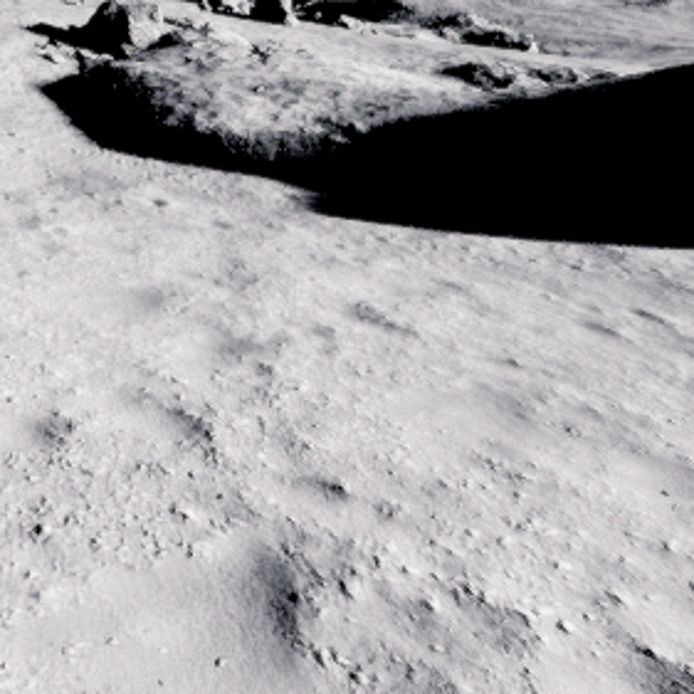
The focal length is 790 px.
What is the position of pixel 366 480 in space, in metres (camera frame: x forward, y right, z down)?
(5.53, 0.12, 0.94)

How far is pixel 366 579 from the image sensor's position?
14.2 feet

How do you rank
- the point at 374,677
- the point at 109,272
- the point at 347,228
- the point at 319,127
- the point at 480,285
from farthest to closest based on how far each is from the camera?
1. the point at 319,127
2. the point at 347,228
3. the point at 480,285
4. the point at 109,272
5. the point at 374,677

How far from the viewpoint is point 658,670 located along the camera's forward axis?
403 centimetres

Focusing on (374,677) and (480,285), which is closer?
(374,677)

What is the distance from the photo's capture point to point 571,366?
30.3 ft

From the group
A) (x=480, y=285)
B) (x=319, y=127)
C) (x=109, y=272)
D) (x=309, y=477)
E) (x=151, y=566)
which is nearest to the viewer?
(x=151, y=566)

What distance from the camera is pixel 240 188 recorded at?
18554 millimetres

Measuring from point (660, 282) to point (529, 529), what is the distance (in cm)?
1147

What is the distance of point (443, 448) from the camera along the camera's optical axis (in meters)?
6.32

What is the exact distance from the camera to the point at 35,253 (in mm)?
10101

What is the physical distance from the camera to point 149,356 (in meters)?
7.24

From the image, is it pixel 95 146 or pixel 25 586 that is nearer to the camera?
pixel 25 586

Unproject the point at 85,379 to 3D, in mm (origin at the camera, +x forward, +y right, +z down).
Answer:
(6430, -2213, 266)

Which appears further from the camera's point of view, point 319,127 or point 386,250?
point 319,127

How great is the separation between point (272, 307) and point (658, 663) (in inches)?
253

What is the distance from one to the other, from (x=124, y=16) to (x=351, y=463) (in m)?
32.0

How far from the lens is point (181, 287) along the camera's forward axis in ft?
32.0

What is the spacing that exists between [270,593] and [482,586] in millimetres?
1238

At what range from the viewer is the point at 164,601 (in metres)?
3.74

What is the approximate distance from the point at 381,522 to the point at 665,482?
8.44 ft

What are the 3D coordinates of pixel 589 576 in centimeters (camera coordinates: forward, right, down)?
(481, 138, 137)

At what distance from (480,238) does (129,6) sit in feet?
74.3
